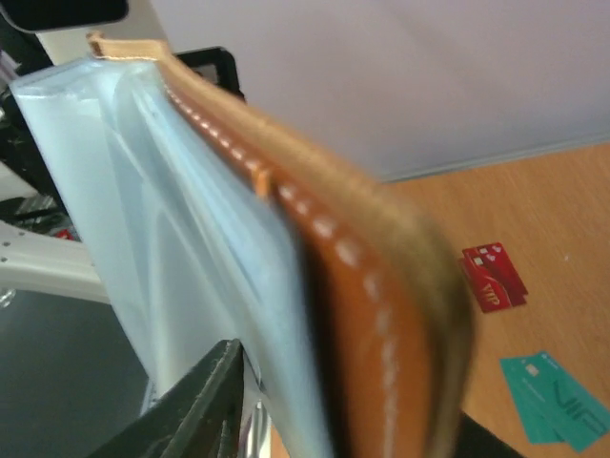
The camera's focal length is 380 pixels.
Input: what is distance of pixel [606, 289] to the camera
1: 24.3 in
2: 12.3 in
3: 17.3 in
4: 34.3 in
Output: 3
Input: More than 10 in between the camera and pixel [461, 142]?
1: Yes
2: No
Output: 1
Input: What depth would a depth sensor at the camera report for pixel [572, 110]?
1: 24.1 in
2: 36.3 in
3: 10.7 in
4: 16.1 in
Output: 1
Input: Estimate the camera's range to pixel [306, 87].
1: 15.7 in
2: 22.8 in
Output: 2
